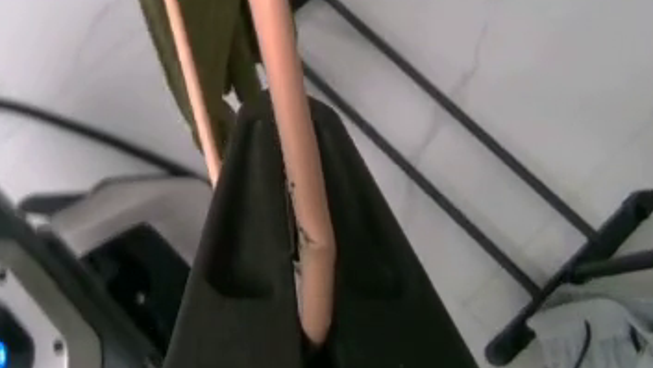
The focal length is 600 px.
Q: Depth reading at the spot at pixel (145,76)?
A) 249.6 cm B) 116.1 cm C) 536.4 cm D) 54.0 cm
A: B) 116.1 cm
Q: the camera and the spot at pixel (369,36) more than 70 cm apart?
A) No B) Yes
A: B) Yes
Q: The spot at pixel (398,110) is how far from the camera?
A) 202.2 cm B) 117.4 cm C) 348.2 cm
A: B) 117.4 cm
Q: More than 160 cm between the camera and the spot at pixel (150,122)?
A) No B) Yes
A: A) No
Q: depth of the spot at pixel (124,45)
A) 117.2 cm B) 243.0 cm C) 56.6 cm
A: A) 117.2 cm
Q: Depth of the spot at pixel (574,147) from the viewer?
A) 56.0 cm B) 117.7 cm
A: B) 117.7 cm
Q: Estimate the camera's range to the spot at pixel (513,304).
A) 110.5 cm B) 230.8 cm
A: A) 110.5 cm
